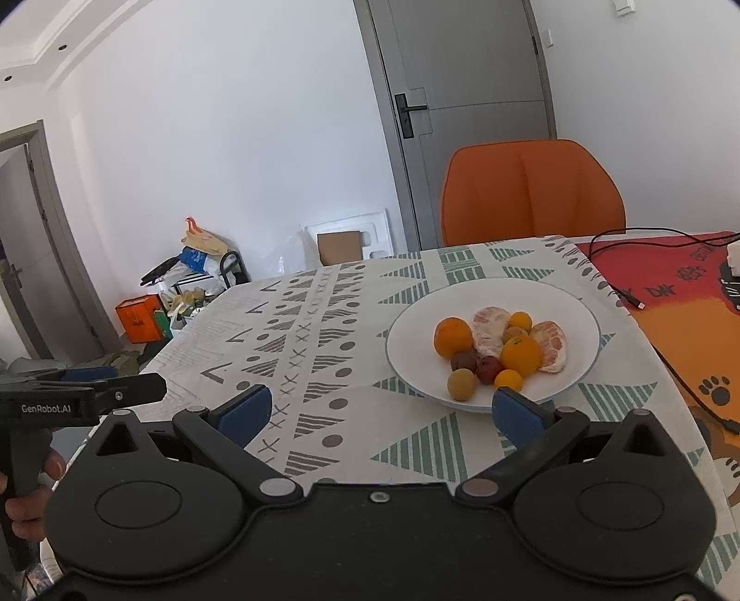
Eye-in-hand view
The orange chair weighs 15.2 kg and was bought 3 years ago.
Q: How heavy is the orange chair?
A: The orange chair weighs 15.2 kg.
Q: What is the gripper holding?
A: The gripper is open and isn't holding anything.
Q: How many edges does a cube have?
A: A cube has 12 edges.
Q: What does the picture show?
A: It shows a room with a table covered in a patterned cloth, a white plate of fruit on it, an orange chair behind it, and a black gripper in the foreground.
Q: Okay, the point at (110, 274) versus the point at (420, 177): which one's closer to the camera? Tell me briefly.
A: Looks like the point at (420, 177).
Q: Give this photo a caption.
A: A black gripper with blue pads faces a plate of mixed fruit on a patterned tablecloth.
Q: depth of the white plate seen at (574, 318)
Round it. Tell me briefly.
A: Estimated at 0.3m.
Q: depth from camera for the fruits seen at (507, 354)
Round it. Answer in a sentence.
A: That's 0.3m.
